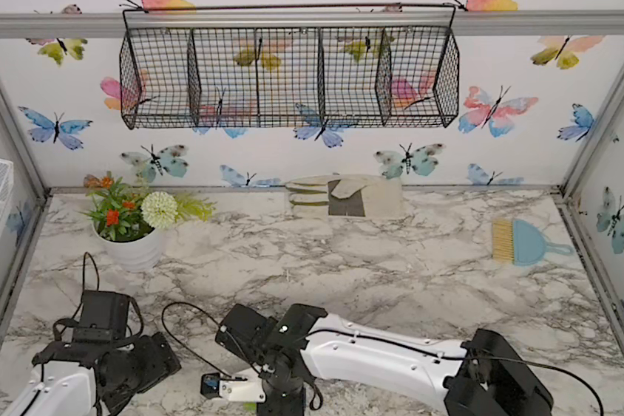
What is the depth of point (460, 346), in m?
0.544
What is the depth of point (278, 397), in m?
0.767
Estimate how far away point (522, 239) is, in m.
1.146
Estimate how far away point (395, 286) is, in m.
1.077
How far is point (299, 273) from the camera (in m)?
1.097
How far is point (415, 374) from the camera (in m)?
0.545
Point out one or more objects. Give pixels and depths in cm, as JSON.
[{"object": "potted plant white pot", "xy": [145, 250], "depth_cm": 104.7}, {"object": "work glove beige grey", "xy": [370, 196], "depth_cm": 122.6}]
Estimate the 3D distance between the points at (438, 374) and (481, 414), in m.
0.053
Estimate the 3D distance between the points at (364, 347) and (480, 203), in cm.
74.2
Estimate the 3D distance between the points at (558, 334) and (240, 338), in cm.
62.7
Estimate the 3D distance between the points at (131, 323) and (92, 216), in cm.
20.7
